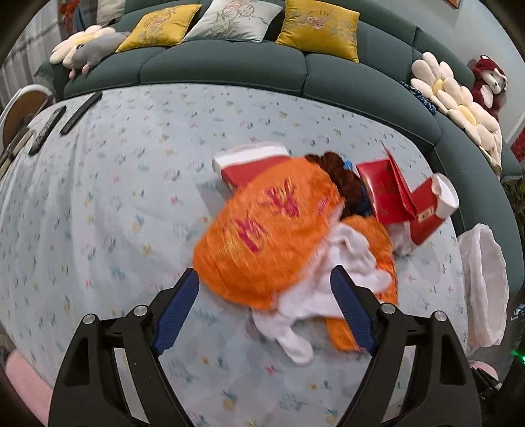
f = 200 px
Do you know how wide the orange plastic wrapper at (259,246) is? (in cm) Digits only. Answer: 7.9
